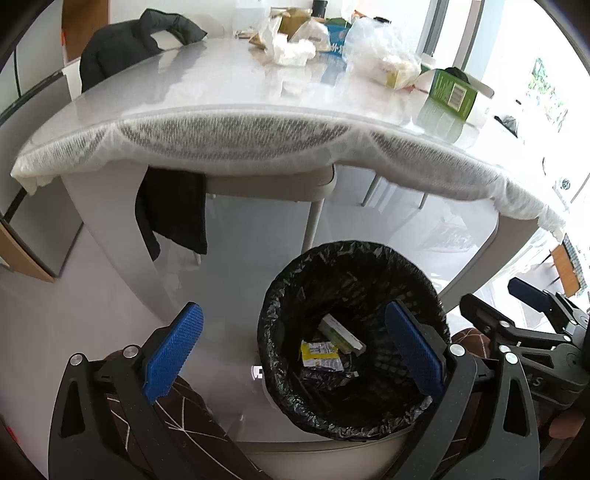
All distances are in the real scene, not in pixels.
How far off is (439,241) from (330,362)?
1.047 metres

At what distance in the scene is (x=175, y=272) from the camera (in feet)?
2.714

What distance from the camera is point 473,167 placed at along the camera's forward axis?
0.371 feet

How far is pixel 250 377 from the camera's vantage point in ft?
2.145

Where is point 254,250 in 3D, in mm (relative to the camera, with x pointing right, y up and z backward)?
(-157, -31, -937)

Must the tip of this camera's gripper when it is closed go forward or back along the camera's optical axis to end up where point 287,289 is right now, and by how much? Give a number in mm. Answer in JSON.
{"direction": "forward", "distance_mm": 162}

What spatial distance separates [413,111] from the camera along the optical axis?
0.135 meters

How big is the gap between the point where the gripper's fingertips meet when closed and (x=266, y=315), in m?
0.143

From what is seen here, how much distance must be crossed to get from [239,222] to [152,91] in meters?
0.902

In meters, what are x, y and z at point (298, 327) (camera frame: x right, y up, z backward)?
(0.012, -0.165, -0.423)

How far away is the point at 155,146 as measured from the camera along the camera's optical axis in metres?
0.095

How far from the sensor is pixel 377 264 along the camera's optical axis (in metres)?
0.339

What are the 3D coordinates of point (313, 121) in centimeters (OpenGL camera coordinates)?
(1.0, 5.8, -9.8)

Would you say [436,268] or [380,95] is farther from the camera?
[436,268]

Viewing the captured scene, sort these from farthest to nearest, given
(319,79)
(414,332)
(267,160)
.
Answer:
(319,79)
(267,160)
(414,332)

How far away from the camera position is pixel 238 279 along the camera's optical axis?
33.61 inches

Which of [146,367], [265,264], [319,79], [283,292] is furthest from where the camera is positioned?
[265,264]

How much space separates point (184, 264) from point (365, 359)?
752mm

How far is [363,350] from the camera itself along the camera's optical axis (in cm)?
43.4

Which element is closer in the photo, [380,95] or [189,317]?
[189,317]

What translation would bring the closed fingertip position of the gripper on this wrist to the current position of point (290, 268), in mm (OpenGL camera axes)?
(-2, 0, -170)

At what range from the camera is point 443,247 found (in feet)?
3.555

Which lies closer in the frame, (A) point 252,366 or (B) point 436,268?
(A) point 252,366

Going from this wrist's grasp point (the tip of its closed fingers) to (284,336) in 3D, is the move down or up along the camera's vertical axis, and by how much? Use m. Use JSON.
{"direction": "down", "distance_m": 0.120}

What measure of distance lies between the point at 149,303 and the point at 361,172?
4.346 feet

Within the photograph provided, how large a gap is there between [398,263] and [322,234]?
693 millimetres

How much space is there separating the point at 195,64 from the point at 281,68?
98 mm
